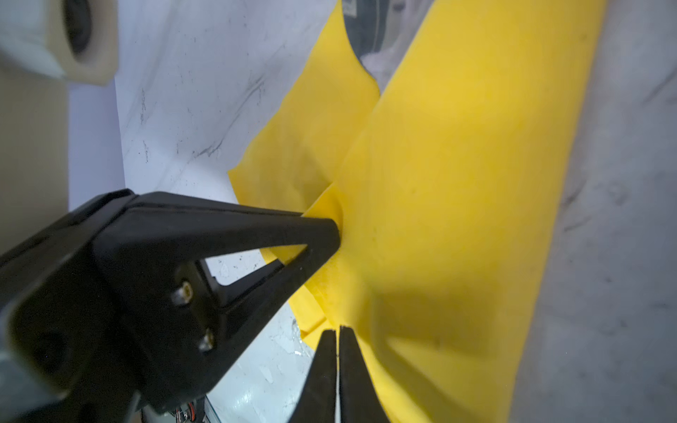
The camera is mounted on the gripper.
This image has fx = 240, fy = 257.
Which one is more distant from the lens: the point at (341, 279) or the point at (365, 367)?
the point at (341, 279)
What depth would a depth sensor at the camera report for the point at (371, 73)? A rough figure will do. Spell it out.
nine centimetres
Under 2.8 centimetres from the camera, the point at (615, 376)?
no
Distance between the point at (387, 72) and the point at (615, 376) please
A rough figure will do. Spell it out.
ten centimetres
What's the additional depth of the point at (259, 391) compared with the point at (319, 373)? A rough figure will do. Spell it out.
twelve centimetres
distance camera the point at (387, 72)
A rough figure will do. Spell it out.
eight centimetres
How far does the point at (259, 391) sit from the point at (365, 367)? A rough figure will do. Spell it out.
seventeen centimetres
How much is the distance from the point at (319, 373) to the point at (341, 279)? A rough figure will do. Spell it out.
five centimetres
